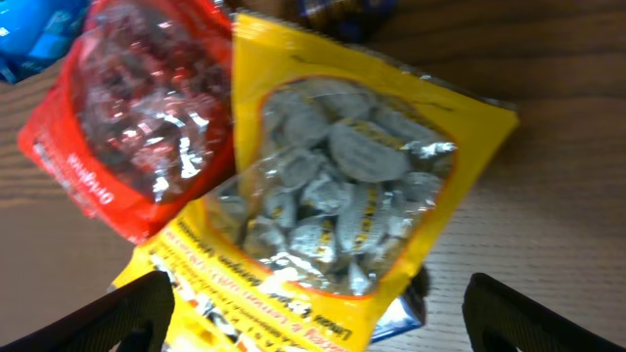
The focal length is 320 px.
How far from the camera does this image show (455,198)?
112 millimetres

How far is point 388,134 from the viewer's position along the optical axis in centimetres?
10.6

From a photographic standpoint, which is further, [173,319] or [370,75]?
[173,319]

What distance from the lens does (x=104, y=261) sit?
0.23 m

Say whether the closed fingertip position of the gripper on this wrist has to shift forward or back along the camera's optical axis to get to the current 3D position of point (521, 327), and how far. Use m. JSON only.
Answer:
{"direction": "back", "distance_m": 0.026}

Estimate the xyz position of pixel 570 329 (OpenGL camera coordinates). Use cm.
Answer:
(5.0, -3.0, -6.2)

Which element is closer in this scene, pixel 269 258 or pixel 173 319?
pixel 269 258

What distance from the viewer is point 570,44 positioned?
0.12m

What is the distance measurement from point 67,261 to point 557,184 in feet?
1.03

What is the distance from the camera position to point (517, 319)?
0.07 m

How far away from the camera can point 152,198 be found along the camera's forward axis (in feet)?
0.47

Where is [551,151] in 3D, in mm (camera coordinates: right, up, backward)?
(92, 10, -123)

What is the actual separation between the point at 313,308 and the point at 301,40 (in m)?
0.10

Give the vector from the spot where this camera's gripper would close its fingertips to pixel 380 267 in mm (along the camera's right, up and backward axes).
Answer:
(24, 2, -16)

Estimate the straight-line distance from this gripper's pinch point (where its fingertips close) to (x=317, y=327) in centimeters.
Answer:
2.6

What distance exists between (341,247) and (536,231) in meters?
0.09

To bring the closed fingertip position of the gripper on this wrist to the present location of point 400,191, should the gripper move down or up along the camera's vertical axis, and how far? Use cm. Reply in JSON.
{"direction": "up", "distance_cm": 2.9}

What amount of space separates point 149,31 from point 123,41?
0.037 ft

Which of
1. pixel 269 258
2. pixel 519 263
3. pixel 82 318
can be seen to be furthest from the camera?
pixel 519 263

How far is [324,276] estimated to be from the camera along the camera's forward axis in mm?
110

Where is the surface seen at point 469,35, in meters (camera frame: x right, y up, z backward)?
(0.061, 0.056, -0.124)

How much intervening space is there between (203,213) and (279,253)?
3.0 centimetres

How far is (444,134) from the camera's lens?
10.9 centimetres

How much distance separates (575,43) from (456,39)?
41 millimetres

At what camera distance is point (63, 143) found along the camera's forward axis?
156 millimetres

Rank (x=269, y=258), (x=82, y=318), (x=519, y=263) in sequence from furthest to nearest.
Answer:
1. (x=519, y=263)
2. (x=269, y=258)
3. (x=82, y=318)
